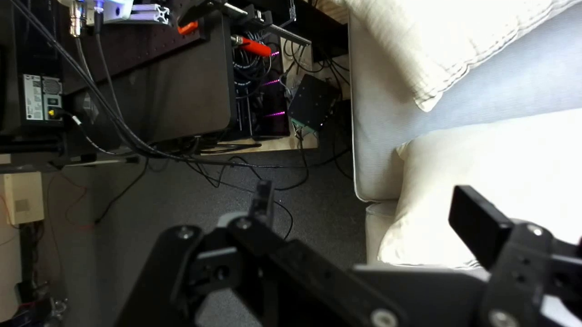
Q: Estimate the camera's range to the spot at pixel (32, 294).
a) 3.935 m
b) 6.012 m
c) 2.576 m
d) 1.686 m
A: c)
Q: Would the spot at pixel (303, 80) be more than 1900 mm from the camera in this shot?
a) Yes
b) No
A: b)
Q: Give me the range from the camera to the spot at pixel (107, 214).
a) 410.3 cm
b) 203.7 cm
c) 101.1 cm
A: b)
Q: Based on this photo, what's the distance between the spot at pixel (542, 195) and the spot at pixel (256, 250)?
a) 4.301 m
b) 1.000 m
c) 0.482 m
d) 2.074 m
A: c)
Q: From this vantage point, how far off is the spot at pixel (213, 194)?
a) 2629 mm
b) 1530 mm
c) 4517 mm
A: b)
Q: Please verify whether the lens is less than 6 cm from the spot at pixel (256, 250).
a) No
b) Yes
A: a)
